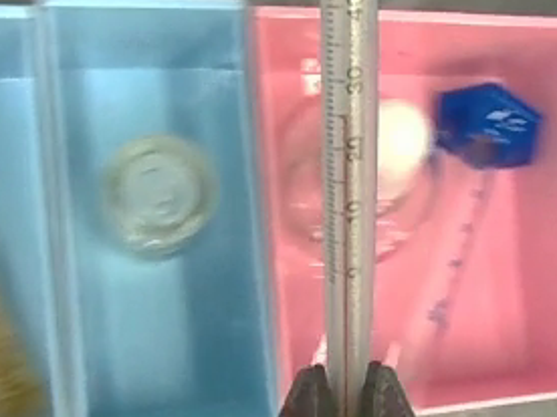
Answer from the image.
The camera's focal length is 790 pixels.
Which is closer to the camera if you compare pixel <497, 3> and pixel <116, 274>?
Should be pixel <116, 274>.
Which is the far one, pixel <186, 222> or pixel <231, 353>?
It would be pixel <231, 353>.
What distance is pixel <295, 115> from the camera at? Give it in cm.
Somewhere near 38.0 centimetres.
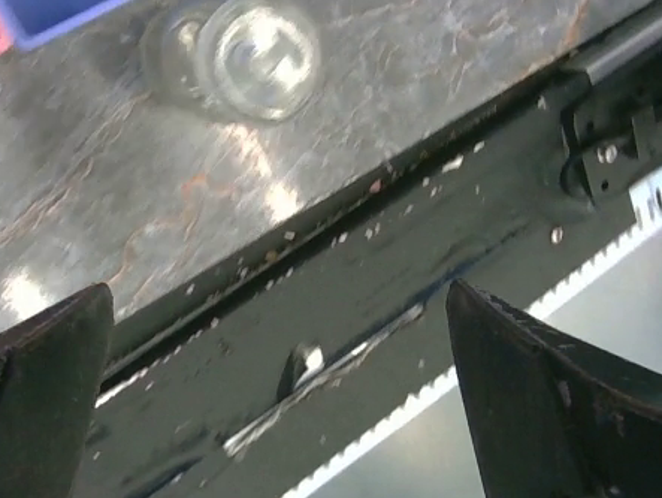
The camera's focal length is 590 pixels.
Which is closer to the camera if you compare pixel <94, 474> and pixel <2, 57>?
Should be pixel <2, 57>.
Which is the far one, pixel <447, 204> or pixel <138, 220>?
It would be pixel <447, 204>.
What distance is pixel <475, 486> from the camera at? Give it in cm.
Somewhere near 40.8 centimetres.
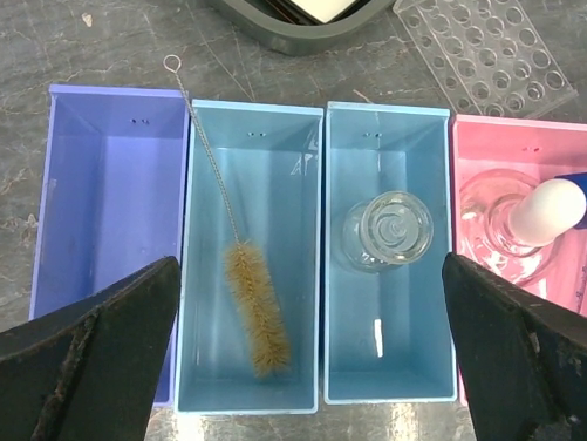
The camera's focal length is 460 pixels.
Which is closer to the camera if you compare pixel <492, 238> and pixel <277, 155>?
Should be pixel <492, 238>.
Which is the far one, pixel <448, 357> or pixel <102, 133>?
It would be pixel <102, 133>.
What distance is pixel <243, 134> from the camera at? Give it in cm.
Somewhere near 29.5 centimetres.
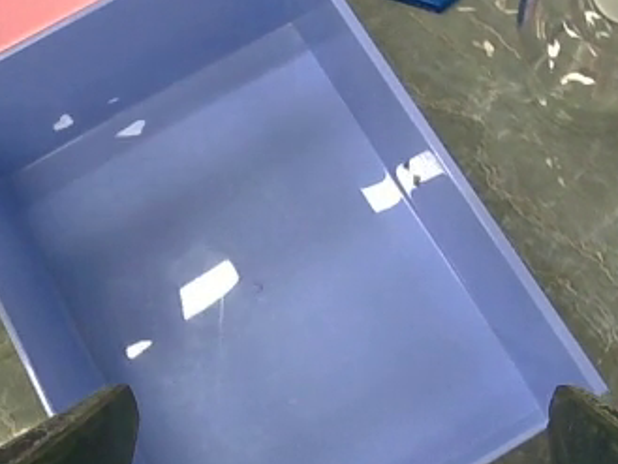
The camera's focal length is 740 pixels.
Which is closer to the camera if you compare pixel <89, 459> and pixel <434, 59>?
Should be pixel <89, 459>.
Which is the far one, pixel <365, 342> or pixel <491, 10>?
It would be pixel <491, 10>.
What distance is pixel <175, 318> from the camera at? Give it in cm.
Somewhere near 32.7 centimetres.
